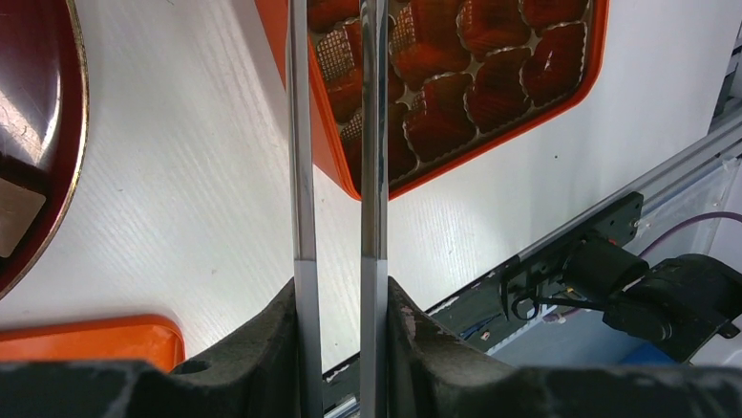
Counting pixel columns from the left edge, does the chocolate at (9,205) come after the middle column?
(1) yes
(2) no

2

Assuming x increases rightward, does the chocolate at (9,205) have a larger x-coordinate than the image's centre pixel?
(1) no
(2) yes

1

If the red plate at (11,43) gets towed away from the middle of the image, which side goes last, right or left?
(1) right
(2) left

1

